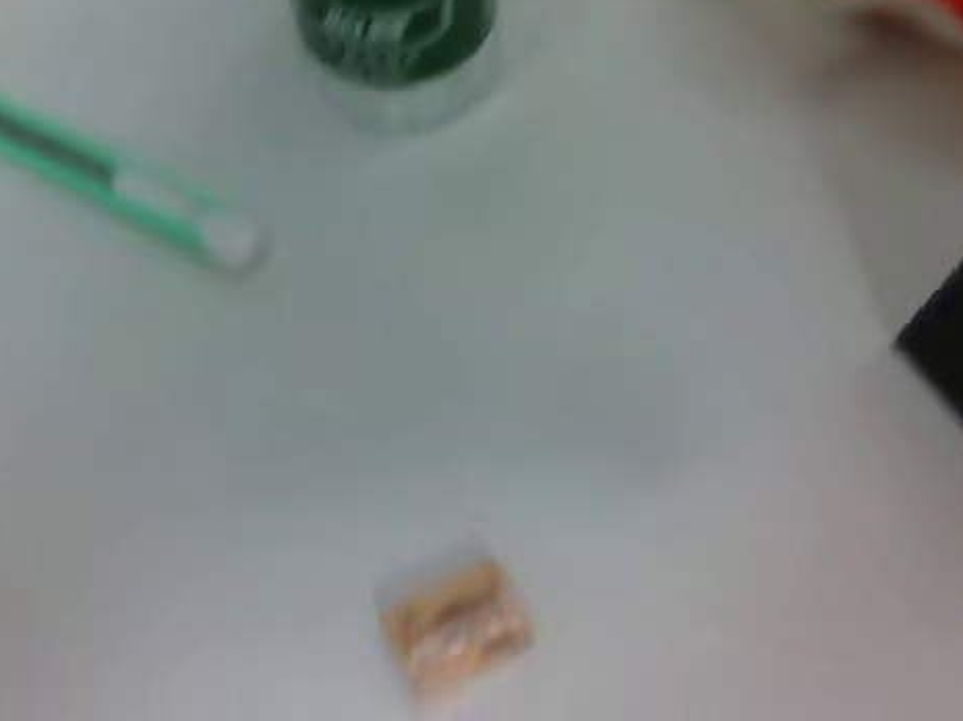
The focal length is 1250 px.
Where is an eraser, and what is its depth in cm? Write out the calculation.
Location: (456, 624)
Opposite edges: (399, 658), (514, 596)
Apparent size = sqrt((514 - 399)**2 + (658 - 596)**2) = 131 px
True size ~ 3.2 cm
Depth = focal length * true size / apparent size = 1250 * 3.2 / 131 = 30.5 cm
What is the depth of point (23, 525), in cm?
33.1
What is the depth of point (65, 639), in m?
0.318
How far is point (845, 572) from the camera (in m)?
0.313
